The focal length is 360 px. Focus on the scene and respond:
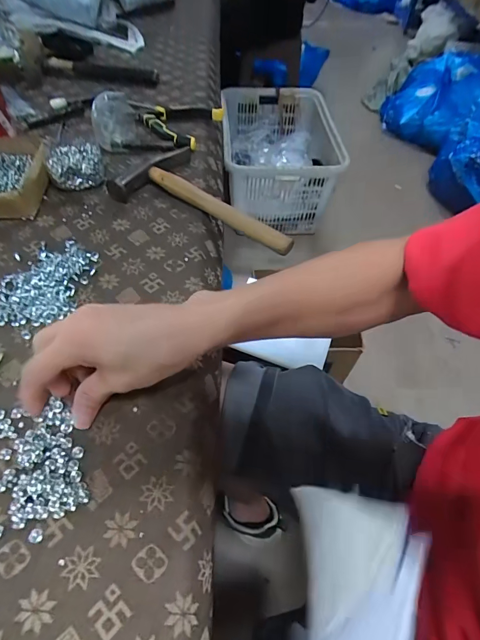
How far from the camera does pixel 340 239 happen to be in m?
1.71

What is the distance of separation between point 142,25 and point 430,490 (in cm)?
103.9

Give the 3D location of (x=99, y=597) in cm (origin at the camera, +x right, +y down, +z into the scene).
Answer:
(-9.2, 18.2, 23.9)

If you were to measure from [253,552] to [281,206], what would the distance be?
1152 mm

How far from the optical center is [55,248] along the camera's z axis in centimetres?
42.2

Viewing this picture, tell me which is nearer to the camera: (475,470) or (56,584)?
(56,584)

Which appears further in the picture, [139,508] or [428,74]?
[428,74]

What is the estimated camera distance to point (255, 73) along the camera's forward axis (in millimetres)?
1722

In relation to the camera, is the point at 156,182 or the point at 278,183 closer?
the point at 156,182

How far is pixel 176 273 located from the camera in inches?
16.12

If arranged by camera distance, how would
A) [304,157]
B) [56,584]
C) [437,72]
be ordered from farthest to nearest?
[437,72], [304,157], [56,584]

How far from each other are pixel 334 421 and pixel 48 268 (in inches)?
14.65

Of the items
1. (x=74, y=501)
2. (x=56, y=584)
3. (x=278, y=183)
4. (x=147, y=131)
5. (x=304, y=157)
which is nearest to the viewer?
(x=56, y=584)

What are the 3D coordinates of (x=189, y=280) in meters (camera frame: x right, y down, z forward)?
(-0.056, -0.044, 0.403)

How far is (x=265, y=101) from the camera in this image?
1.61m

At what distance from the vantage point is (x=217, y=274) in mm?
444

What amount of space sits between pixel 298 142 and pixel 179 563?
1745 millimetres

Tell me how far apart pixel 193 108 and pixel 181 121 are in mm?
40

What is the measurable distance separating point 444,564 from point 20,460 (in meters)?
0.36

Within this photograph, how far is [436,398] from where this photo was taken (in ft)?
3.73

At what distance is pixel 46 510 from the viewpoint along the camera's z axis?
0.871ft

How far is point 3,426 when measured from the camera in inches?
11.83

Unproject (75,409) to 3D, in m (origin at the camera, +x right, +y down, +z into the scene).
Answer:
(-0.133, 0.072, 0.294)
